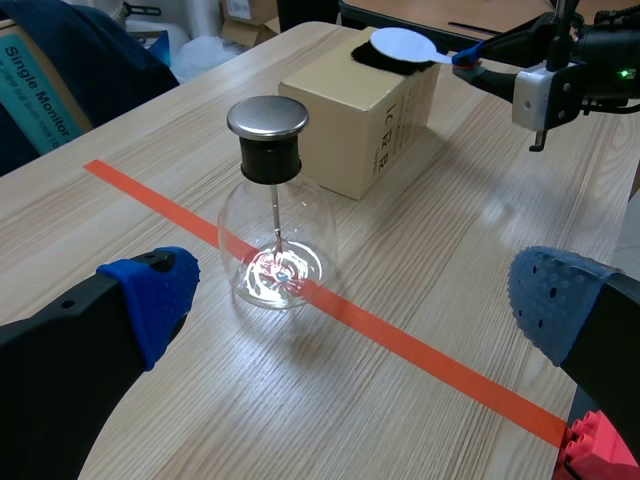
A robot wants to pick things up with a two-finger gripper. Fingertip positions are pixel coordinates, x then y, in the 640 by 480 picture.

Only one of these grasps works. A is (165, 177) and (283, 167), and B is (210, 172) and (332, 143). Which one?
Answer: B

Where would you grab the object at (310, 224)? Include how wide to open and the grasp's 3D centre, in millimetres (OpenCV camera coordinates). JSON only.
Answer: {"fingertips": [[216, 161], [330, 156]], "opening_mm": 73, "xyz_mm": [-32, -57, 254]}

